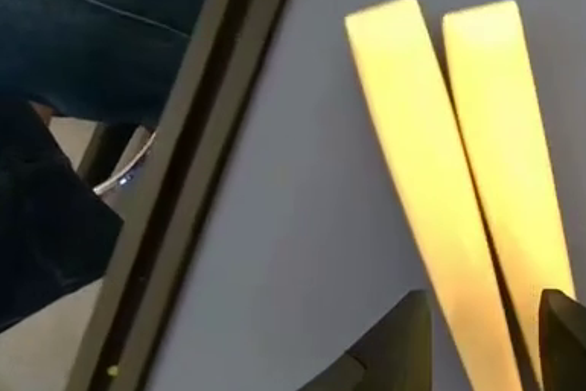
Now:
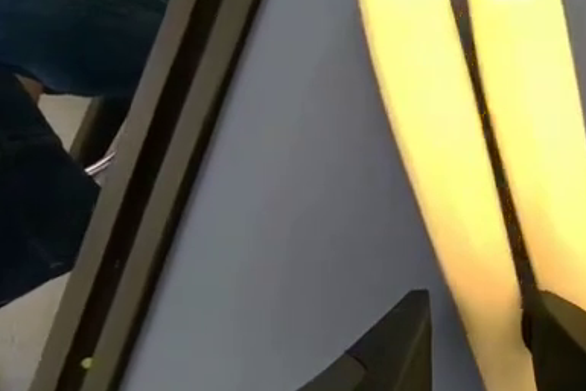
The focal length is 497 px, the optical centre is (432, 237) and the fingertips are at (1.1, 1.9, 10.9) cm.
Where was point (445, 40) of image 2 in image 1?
[430, 84]
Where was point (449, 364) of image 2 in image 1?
[442, 363]
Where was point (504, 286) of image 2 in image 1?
[487, 288]
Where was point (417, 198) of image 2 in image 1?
[410, 217]
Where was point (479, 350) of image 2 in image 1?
[464, 350]
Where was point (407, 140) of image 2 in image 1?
[401, 168]
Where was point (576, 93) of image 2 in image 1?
[540, 126]
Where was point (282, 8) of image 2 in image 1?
[287, 55]
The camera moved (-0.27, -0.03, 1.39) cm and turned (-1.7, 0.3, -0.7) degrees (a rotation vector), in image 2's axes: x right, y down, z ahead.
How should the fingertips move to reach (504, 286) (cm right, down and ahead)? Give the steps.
In image 1: (487, 288)
Lens distortion: small
Without the rotation = (487, 288) rotated by (1.7, -0.3, 0.7) degrees = (484, 274)
Shift in x = 484 - 504 = -20 px
Pixels from centre = 484 - 432 = 52 px
Depth = (focal length × move right - pixels from centre × move ahead) / shift = (497 × (-0.27) - 52 × 1.39) / (-20) = (-134.19 - 72.28) / (-20) = -206.47 / (-20) = 10.3 cm
Right of the camera = (x - centre x) × depth / focal length = (504 - 432) × 10.3 / 497 = 1.5 cm
Down from the camera = (y - centre y) × depth / focal length = (286 - 237) × 10.3 / 497 = 1.0 cm
Offset = (right, down, depth) - fingertips = (1.5, 1.0, 10.3) - (1.1, 1.9, 10.9) = (0.4, -0.9, -0.6) cm
Would the fingertips close on that exact spot? yes
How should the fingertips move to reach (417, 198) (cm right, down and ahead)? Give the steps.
In image 1: (410, 217)
Lens distortion: small
Without the rotation = (410, 217) rotated by (1.7, -0.3, 0.7) degrees = (408, 202)
Shift in x = 408 - 417 = -9 px, too small to triangulate
Estimated depth ≈ 10.6 cm
Right of the camera = (x - centre x) × depth / focal length = (417 - 432) × 10.6 / 497 = -0.3 cm
Down from the camera = (y - centre y) × depth / focal length = (198 - 237) × 10.6 / 497 = -0.8 cm
Offset = (right, down, depth) - fingertips = (-0.3, -0.8, 10.6) - (1.1, 1.9, 10.9) = (-1.4, -2.7, -0.3) cm
Would the fingertips close on that exact spot? no
